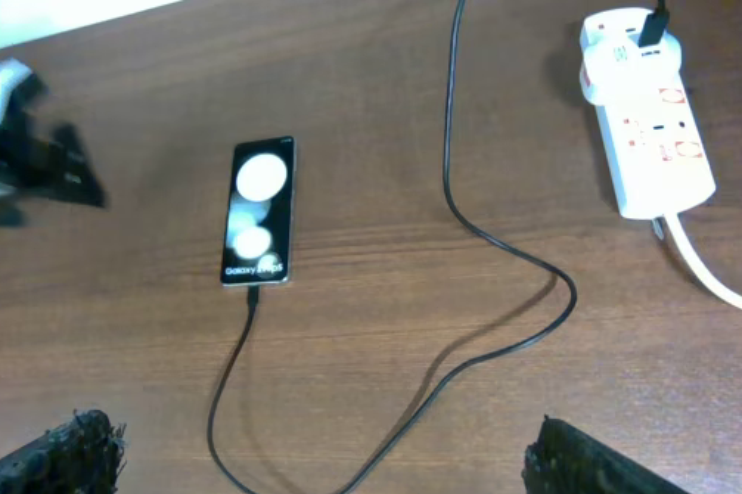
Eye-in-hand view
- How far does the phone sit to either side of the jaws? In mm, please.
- 72 millimetres left
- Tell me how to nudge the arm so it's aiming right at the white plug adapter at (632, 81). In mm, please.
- 253 millimetres right; 45 millimetres up
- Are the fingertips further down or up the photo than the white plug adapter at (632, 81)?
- down
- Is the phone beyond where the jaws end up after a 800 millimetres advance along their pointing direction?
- no
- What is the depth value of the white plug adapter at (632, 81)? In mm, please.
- roughly 399 millimetres
